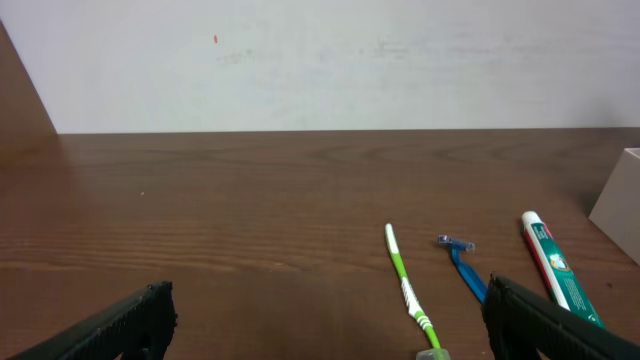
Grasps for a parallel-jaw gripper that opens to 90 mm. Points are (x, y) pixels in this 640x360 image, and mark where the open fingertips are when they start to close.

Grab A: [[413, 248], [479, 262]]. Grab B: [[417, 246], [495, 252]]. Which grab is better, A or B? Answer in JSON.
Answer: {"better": "B", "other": "slips"}

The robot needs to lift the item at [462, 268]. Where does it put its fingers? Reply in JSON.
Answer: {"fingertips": [[441, 267], [486, 273]]}

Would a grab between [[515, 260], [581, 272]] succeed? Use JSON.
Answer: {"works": true}

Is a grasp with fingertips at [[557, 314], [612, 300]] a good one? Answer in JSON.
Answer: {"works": false, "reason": "off_balance"}

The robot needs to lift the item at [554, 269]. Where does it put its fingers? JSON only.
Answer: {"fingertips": [[509, 257], [577, 261]]}

